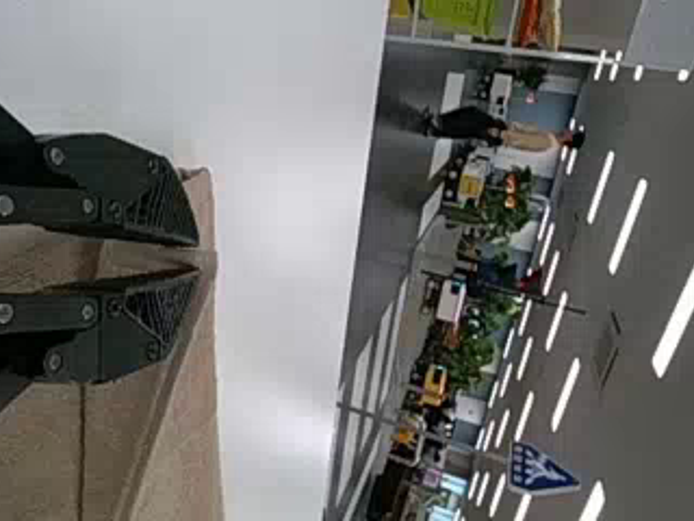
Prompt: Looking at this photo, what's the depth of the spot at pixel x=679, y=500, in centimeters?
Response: 322.0

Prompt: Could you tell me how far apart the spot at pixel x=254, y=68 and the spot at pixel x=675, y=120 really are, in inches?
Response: 246.8

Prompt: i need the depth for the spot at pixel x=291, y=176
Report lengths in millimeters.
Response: 464

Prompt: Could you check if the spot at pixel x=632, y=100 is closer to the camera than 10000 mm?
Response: yes

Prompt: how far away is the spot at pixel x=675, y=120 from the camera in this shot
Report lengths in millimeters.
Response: 5160

